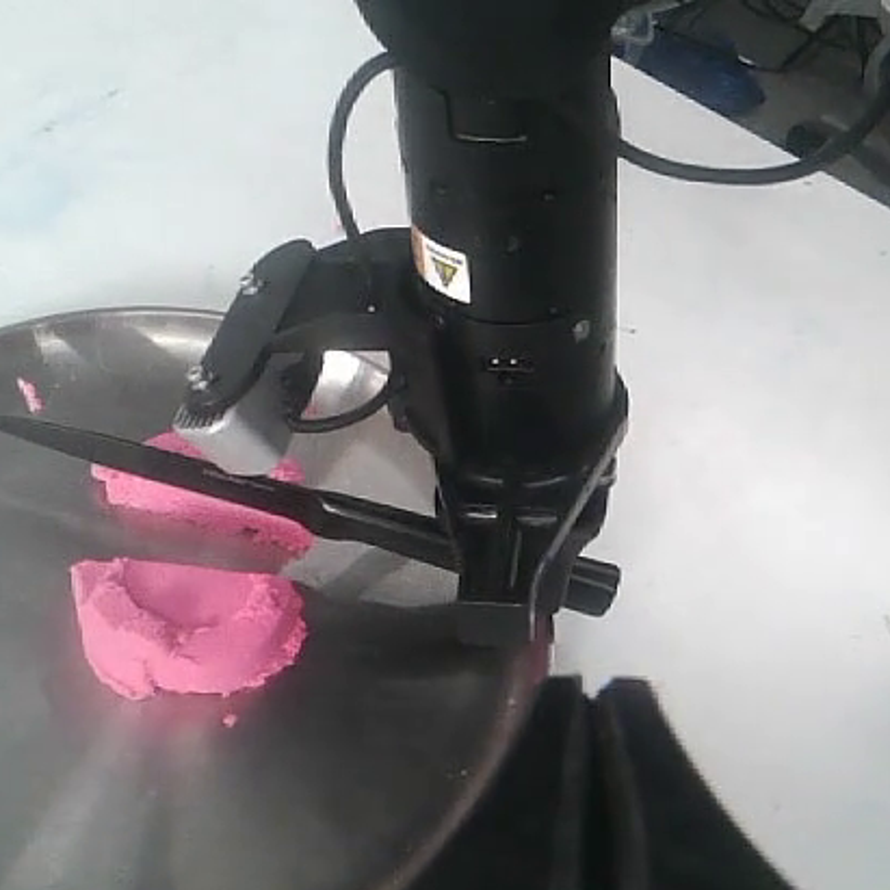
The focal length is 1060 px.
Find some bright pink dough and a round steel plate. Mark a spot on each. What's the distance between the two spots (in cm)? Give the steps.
Bright pink dough: at (165, 626), depth ≈ 33.8 cm
Round steel plate: at (204, 856), depth ≈ 33.1 cm
Offset across the image ≈ 7.1 cm
Depth offset = 33.8 − 33.1 = 0.7 cm
Distance = √(offset across the image² + depth offset²) = √(7.1² + 0.7²) = 7.1 cm
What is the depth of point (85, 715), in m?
0.345
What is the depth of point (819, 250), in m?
0.632
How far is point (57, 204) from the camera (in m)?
0.468
